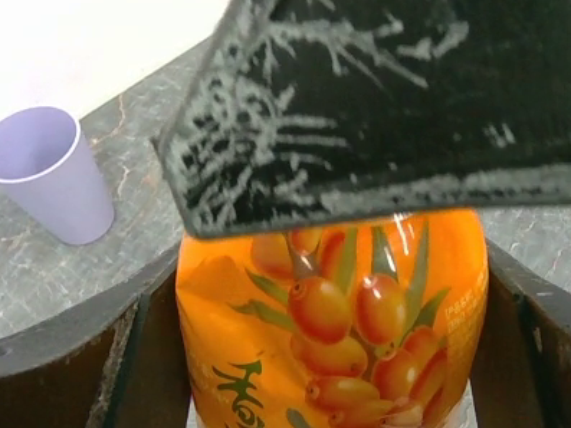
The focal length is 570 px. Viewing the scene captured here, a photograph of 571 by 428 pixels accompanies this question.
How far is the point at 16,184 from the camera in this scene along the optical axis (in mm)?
481

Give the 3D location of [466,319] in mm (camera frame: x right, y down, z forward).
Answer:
(29, 17, 90)

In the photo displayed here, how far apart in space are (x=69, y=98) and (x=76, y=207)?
224mm

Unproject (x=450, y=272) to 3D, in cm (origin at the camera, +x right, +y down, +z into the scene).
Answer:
(2.9, 1.0, 9.7)

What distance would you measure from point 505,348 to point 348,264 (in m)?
0.027

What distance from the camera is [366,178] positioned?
5.4 cm

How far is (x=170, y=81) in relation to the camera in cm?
71.0

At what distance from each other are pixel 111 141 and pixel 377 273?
619 mm

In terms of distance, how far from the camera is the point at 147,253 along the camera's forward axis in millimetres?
577

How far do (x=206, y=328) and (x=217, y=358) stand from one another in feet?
0.044

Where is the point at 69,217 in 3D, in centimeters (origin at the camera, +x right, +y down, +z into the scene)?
(-19.9, 0.2, 54.4)

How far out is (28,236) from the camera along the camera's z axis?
0.605m

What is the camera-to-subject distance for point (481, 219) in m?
0.555

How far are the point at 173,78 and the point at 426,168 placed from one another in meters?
0.699

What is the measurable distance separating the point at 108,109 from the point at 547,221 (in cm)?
51.5

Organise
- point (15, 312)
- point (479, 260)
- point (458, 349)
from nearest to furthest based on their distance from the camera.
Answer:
point (458, 349)
point (479, 260)
point (15, 312)

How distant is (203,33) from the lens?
2.533 ft

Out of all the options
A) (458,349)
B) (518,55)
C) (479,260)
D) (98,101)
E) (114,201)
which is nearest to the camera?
(518,55)

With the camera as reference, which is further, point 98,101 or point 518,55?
point 98,101

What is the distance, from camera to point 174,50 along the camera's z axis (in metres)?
0.750

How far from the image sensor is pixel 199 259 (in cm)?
10.4

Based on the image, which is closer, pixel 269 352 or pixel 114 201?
pixel 269 352
